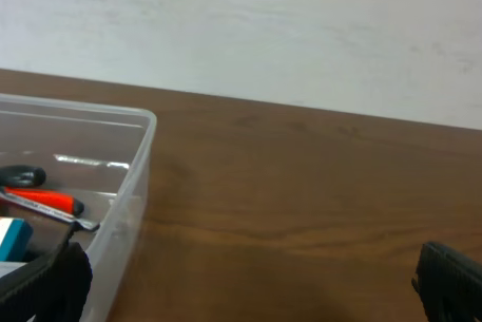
[request] How far away from the viewer does the screwdriver at [17, 176] sit?
[reply] 12.7 inches.
[request] Is the screwdriver at [17, 176] leftward or rightward of the gripper?
[reply] Left.
[request] how far do the fingers have to go forward to get to the container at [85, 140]
[reply] 9.0 inches.
